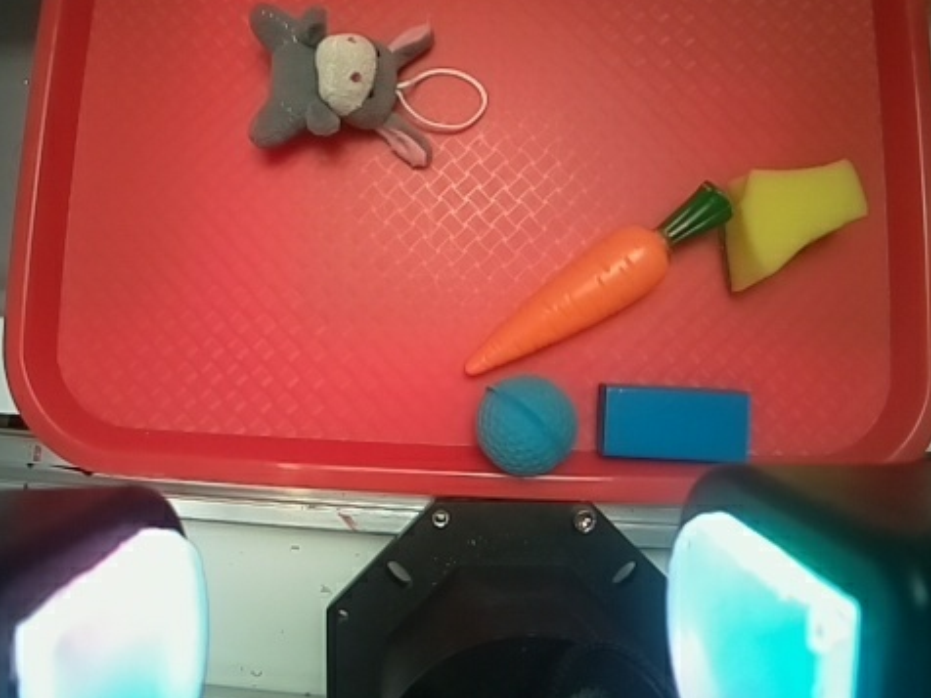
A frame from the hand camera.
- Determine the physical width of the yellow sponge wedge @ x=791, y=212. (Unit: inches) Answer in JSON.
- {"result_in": 1.5}
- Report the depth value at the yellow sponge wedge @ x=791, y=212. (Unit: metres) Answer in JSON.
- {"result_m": 0.257}
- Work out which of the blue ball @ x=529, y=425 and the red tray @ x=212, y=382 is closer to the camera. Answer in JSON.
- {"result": "blue ball"}
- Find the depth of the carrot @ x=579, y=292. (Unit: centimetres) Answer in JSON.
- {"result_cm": 27.4}
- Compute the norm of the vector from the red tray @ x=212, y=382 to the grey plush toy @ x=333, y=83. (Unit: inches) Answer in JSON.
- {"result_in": 5.6}
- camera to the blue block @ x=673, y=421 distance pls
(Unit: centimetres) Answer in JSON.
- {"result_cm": 26.9}
